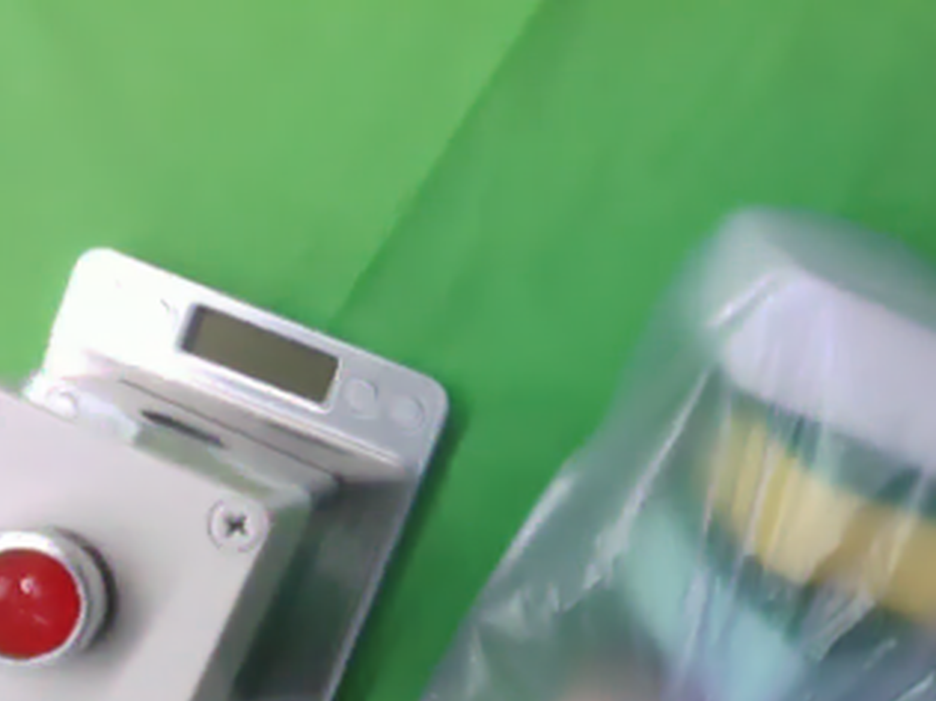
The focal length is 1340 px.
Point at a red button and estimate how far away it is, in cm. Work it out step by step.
Position in the image: (25, 595)
Edges: (23, 550), (23, 660)
Apparent size = 660 - 550 = 110 px
Actual size ≈ 2.2 cm
Distance from the camera = focal length * actual size / apparent size = 1340 * 2.2 / 110 = 26.8 cm
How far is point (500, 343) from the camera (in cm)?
38.2
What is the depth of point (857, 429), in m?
0.281
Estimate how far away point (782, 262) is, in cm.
28.8
